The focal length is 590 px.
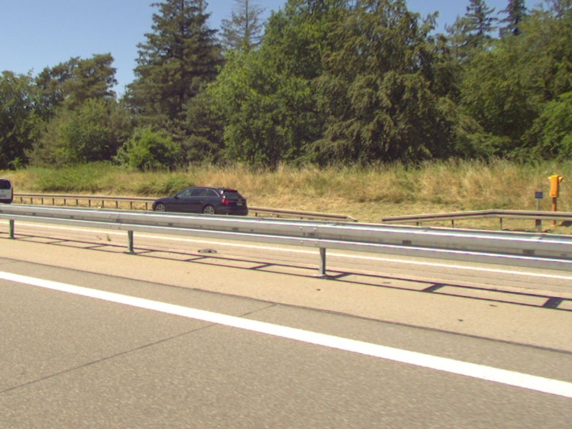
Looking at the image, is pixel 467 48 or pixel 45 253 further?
pixel 467 48

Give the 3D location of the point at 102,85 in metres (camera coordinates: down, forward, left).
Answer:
(-14.89, 67.61, 21.80)

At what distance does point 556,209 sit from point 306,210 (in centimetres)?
1100

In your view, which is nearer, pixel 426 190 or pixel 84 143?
pixel 426 190

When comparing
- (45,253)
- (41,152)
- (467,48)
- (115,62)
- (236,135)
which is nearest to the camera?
(45,253)

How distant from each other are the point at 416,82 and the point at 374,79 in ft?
13.1

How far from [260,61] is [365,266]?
139ft

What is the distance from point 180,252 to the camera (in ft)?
37.8

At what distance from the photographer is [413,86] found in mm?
40788

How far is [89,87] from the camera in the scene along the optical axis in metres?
68.4

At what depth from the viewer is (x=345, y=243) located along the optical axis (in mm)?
8230

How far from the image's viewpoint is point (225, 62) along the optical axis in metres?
65.6

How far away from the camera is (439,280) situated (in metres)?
9.03

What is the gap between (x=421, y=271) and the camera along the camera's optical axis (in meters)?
10.0

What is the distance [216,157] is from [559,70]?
89.8ft

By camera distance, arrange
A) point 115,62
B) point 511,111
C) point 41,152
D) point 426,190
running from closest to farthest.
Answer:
point 426,190 → point 511,111 → point 41,152 → point 115,62

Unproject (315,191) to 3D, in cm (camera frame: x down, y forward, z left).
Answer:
(-123, 3250, -147)

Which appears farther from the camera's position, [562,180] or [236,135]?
[236,135]

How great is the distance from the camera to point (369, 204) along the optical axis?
99.5ft

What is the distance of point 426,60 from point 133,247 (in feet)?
135

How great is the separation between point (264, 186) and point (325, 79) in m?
13.4

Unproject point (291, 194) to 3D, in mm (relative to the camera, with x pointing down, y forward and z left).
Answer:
(-1060, 33219, -200)

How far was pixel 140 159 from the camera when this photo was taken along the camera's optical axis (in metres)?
49.7
